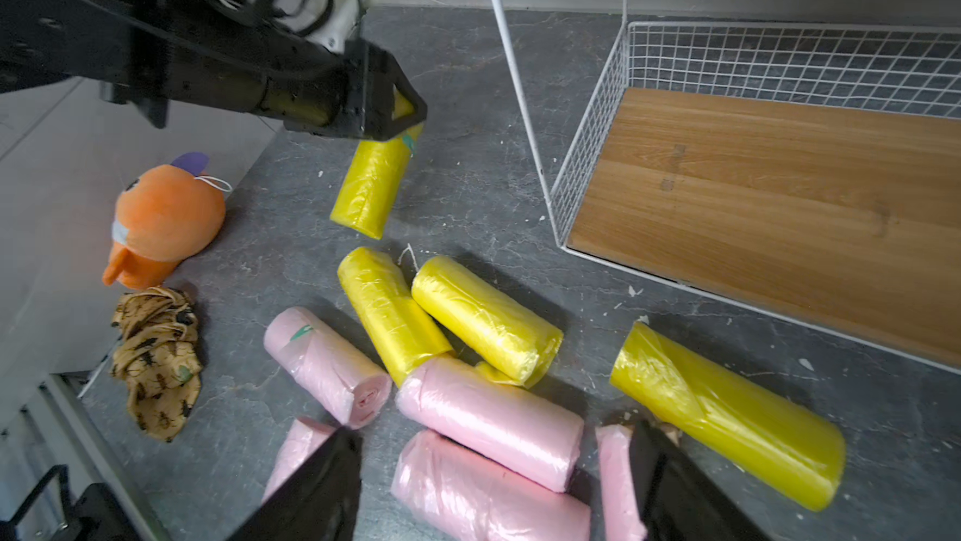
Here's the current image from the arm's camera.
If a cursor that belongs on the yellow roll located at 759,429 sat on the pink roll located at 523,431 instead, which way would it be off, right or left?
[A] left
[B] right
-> [A] left
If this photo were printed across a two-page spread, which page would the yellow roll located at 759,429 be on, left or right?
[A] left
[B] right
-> [B] right
